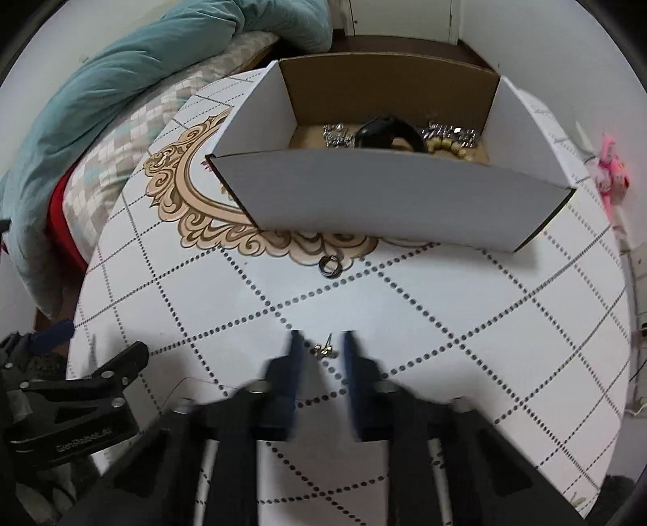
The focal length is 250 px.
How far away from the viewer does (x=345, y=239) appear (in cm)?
15.1

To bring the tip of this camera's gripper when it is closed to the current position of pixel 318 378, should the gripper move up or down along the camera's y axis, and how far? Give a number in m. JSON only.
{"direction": "down", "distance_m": 0.018}

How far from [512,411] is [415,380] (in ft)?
0.23

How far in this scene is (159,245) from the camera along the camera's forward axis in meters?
0.18

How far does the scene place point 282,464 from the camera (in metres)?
0.11

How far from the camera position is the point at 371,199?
0.11 meters

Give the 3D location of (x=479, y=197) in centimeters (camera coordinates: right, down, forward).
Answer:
(7.1, -3.5, 9.3)

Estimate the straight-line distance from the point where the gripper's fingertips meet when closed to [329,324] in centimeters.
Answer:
1.1

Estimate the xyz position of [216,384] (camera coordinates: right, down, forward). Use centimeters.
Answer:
(-6.4, 6.7, 13.1)

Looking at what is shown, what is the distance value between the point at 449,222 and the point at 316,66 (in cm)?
14.9

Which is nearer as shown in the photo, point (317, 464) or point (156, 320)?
point (317, 464)

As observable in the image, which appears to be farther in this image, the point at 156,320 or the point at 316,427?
the point at 156,320

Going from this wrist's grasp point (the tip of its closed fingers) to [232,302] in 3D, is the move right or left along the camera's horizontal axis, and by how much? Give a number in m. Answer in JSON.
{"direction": "left", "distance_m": 0.057}

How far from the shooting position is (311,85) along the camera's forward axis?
0.16 metres

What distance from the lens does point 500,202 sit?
3.60 inches

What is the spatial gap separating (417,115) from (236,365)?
228 mm

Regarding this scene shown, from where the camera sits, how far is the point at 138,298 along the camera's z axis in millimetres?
163

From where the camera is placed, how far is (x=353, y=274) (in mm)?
142

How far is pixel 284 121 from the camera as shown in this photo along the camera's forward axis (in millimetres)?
168

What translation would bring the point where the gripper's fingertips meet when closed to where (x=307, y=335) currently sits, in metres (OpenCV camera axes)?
(-0.009, -0.003, 0.005)

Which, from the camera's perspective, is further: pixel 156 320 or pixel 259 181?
pixel 156 320

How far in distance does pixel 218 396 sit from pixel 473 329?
0.15m

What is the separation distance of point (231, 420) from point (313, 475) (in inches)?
3.21

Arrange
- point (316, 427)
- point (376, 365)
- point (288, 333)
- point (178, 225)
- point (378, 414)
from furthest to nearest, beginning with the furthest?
point (178, 225), point (288, 333), point (316, 427), point (376, 365), point (378, 414)

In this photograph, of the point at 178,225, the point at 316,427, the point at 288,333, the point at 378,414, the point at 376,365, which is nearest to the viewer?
the point at 378,414

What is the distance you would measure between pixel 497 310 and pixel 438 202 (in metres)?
0.07

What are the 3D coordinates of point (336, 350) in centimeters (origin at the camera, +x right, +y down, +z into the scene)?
(0.8, 4.0, 12.9)
